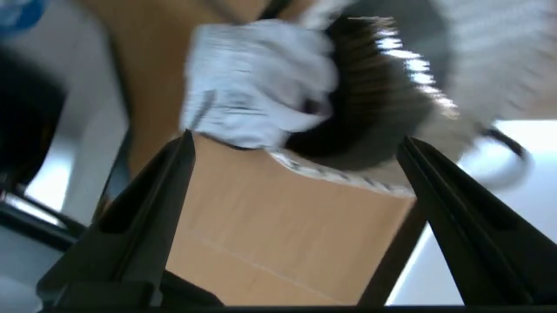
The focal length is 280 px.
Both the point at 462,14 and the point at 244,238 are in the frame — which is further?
the point at 244,238

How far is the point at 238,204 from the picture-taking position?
0.734m

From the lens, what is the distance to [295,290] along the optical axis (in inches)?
32.88

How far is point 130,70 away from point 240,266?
0.545m

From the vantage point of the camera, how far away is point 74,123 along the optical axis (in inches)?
16.67

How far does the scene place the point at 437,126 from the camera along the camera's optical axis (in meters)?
0.539

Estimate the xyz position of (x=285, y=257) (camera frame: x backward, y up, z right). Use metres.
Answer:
(-0.812, -0.287, 0.022)

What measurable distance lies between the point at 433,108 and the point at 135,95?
63.0 cm

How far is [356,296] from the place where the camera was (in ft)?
3.093

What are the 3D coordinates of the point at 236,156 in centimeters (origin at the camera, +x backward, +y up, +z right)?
(-71.2, 0.5, -10.3)

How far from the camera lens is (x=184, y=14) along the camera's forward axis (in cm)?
61.5

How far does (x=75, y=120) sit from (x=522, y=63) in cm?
72.3

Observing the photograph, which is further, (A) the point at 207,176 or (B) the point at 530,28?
(A) the point at 207,176

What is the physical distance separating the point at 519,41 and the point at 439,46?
0.137 metres

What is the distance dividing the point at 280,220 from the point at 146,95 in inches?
18.40

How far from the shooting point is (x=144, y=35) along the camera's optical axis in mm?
594

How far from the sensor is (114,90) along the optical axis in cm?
42.7

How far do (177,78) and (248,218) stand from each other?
0.389m

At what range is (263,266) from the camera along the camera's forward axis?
784 millimetres

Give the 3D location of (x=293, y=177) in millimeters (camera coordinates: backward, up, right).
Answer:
(-793, -55, 45)

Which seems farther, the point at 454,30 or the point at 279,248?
the point at 279,248
